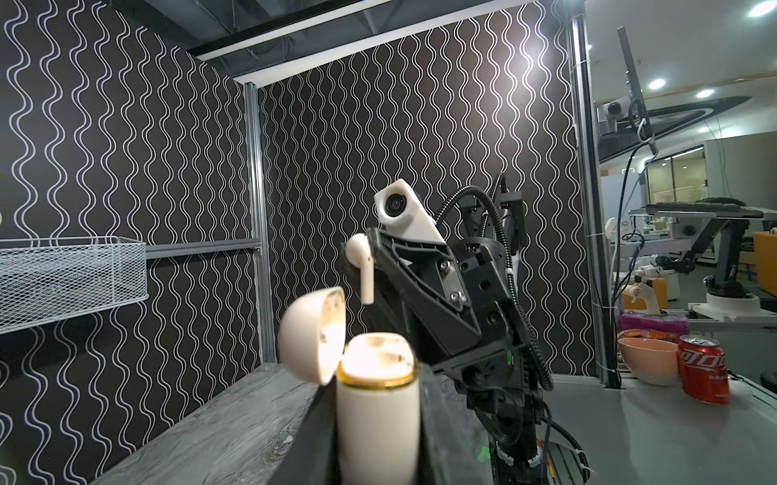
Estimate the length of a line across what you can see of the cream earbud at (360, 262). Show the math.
True size: about 3.2 cm
Opposite edges: (353, 235), (372, 303)
Apparent size = sqrt((372 - 353)^2 + (303 - 235)^2) = 71 px
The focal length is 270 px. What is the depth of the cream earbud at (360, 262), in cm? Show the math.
Depth = focal length * true size / apparent size = 270 * 3.2 / 71 = 12.2 cm
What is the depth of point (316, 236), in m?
0.946
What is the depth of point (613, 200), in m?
0.654
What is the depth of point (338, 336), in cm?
8.5
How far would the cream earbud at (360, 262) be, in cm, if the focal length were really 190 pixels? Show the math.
Depth = focal length * true size / apparent size = 190 * 3.2 / 71 = 8.6 cm
